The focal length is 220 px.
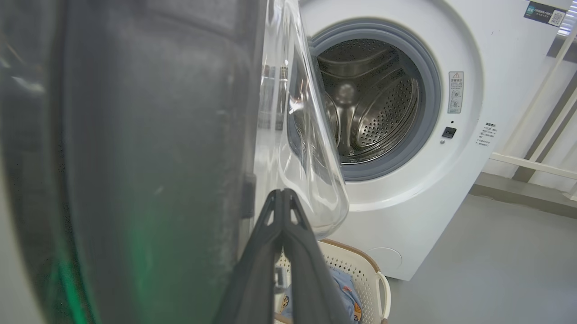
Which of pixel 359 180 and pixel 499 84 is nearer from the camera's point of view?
pixel 499 84

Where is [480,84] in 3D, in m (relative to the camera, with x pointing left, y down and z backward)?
(-0.355, -0.138, -0.397)

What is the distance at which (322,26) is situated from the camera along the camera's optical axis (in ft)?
1.334

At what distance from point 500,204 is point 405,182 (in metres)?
1.124

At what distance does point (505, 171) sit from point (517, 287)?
3.119 feet

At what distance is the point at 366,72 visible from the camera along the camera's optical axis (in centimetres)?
67.2

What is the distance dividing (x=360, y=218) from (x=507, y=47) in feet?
1.448

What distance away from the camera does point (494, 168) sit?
1338 millimetres

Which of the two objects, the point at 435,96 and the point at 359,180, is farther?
the point at 359,180

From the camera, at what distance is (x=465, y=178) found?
468mm

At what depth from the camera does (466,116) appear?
1.423ft

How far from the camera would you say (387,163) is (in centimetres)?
50.8

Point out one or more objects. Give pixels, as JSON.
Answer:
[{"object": "glass bowl", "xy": [311, 157]}]

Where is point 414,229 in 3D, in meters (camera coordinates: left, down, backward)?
(-0.312, 0.175, -0.543)

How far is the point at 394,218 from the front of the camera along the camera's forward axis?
21.26 inches

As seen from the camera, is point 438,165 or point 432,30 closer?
point 432,30

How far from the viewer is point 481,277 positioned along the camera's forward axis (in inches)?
27.61

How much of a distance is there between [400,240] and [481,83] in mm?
395
